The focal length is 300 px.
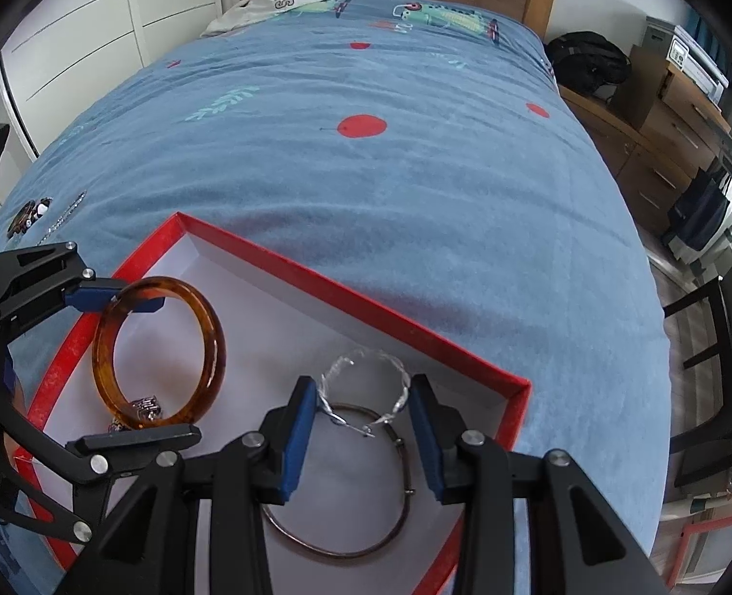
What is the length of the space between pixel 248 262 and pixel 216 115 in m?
0.25

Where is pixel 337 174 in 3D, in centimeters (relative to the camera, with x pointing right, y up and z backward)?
(-2.0, 8.5, -19.2)

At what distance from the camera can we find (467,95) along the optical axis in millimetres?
302

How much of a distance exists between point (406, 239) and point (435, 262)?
2.1 centimetres

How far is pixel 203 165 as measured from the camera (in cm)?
20.2

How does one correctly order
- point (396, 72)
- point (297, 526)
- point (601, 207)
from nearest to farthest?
point (297, 526) → point (601, 207) → point (396, 72)

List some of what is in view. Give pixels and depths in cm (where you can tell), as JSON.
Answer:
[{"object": "blue bedspread", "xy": [414, 184], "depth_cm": 18.7}, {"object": "black backpack", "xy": [588, 68]}]

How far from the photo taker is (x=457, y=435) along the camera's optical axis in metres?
0.08

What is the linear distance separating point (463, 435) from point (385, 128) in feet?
0.81

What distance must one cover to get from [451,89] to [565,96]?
92.9 centimetres

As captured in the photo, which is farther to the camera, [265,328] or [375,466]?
[265,328]

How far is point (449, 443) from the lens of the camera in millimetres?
73

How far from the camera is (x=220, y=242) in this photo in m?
0.14

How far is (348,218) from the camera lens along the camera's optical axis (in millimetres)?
168

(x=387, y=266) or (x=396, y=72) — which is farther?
(x=396, y=72)

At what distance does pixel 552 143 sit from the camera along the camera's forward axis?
0.864 ft

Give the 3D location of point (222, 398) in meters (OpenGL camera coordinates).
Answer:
(-0.066, -0.046, -0.119)

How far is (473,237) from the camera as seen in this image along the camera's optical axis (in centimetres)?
16.4
